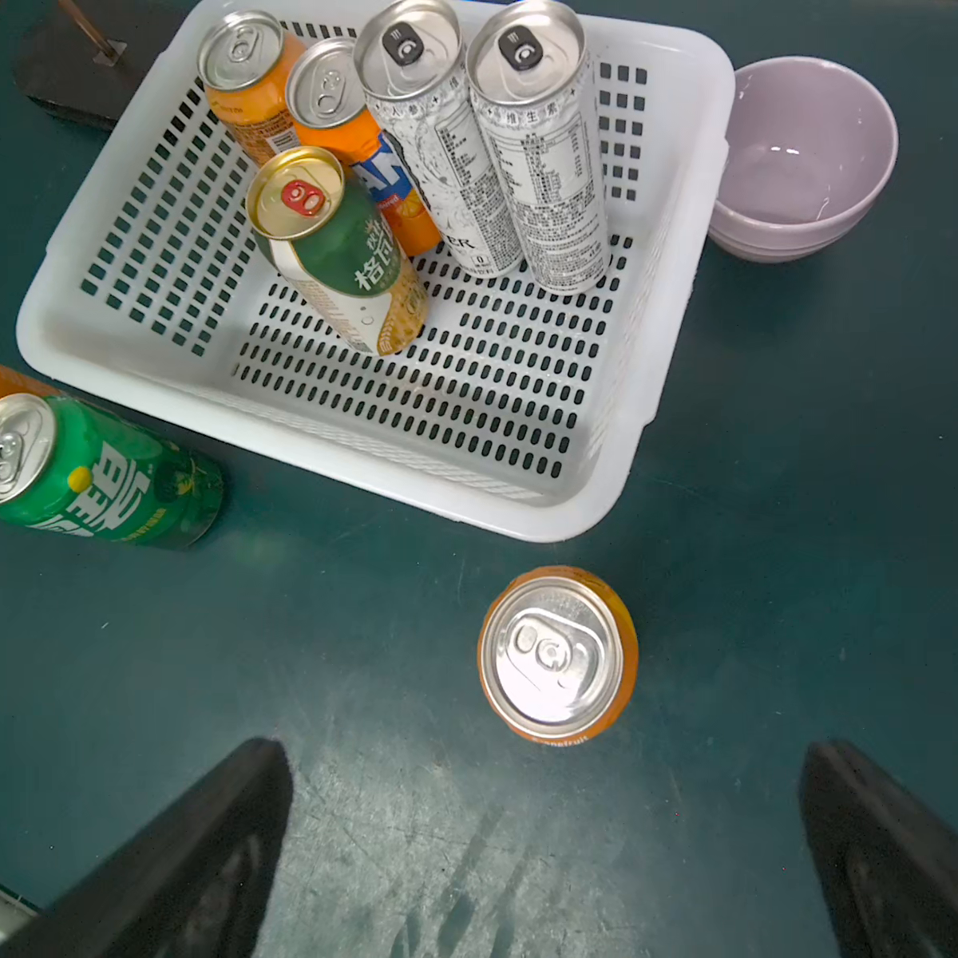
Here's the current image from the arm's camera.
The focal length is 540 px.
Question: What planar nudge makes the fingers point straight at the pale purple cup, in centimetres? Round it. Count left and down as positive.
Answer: [-18, -12]

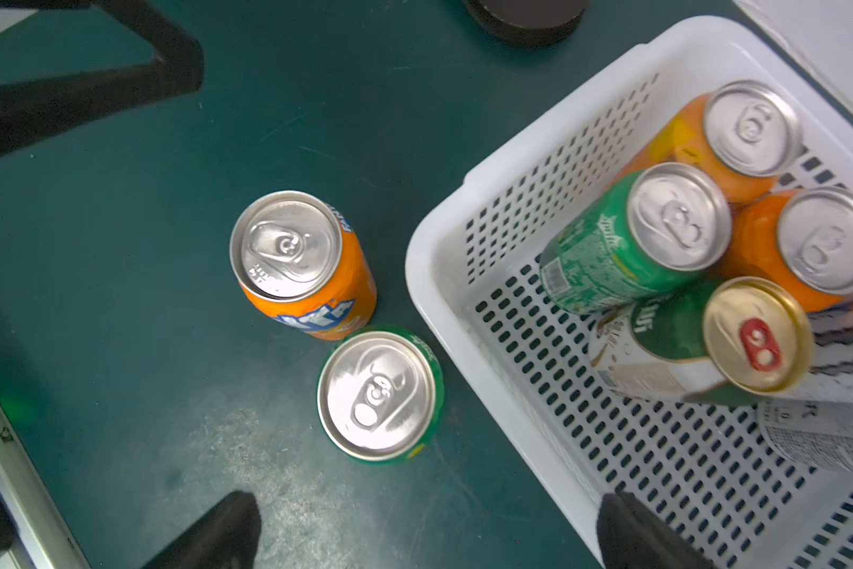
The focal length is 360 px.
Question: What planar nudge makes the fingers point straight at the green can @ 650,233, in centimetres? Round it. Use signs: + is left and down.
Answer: [-11, -4]

